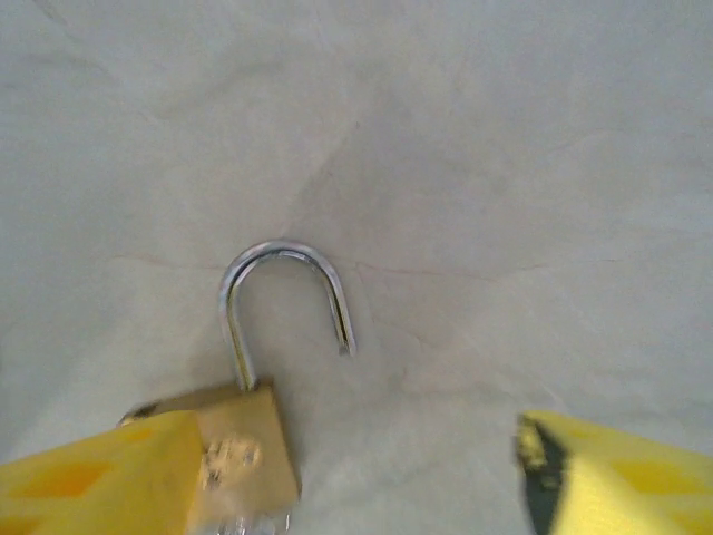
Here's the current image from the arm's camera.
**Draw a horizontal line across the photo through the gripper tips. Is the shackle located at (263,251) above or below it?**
above

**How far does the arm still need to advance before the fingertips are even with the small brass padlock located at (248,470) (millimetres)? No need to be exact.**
25

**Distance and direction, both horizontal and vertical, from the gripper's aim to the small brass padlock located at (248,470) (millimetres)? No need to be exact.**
left 33 and down 42

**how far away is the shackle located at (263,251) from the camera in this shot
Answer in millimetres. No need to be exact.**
138

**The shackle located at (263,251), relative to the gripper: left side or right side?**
left

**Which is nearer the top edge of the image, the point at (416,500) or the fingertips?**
the fingertips

